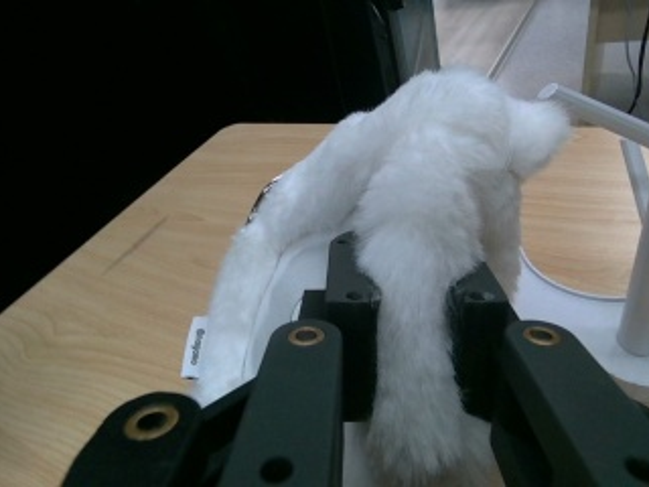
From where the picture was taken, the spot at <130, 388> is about 13 in away.
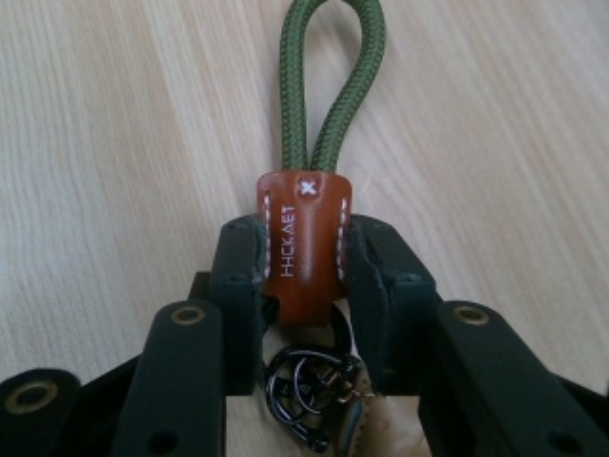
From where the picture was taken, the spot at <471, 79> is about 5 in away.
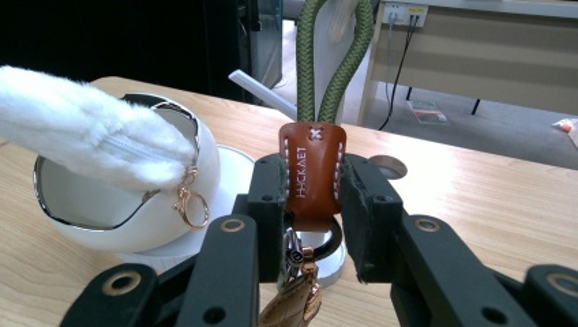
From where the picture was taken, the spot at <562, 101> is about 48 in away.
